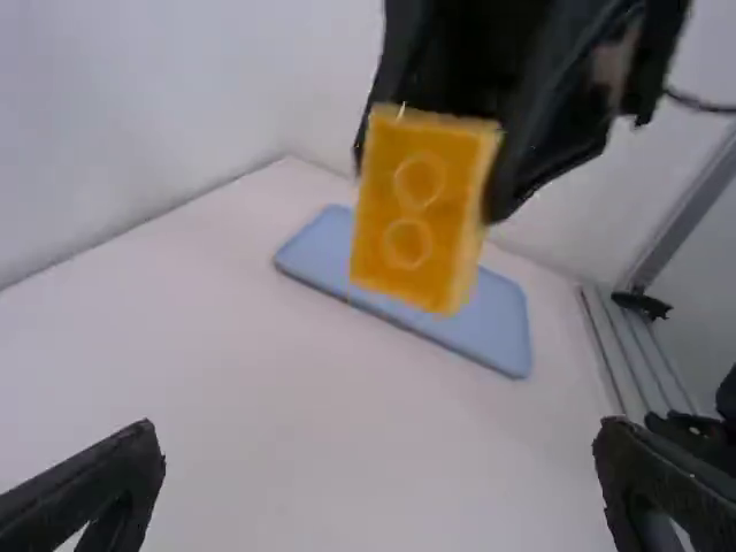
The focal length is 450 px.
Looking through the gripper camera, what's the vertical distance between the gripper's aim line and the block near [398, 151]? Tell me briefly. Roughly 53mm up.
How far does the hand need to go straight ahead to be even with the block? Tell me briefly. 41mm.
Measure the sideways offset of the block from the jaws. Tell me briefly. Maybe 4mm right.
